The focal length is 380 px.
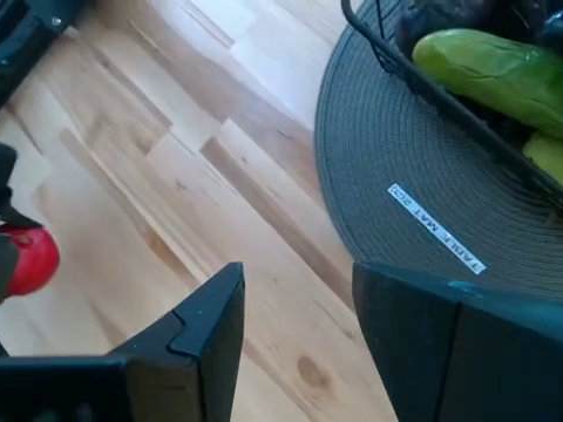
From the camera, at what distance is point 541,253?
30.2cm

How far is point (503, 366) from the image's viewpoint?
0.051m

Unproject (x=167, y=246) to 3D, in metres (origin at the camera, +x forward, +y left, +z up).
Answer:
(0.369, 0.113, -0.035)

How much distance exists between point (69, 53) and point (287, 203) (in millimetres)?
295

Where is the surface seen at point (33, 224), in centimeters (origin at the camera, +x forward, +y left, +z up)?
(31.3, 21.2, -1.1)

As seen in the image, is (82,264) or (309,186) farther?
(82,264)

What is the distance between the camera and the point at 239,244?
0.354m

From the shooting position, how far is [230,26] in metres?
0.365

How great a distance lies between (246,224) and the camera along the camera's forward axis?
35.3cm

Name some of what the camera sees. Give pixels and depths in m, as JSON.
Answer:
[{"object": "grey mat", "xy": [434, 186], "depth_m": 0.320}]

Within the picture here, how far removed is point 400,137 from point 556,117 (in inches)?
5.08

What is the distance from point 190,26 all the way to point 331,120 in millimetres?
174

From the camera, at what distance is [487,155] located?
0.313m

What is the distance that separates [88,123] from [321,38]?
25.5 cm

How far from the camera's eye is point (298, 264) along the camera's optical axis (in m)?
0.341

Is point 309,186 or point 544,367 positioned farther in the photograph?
point 309,186

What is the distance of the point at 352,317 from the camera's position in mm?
330
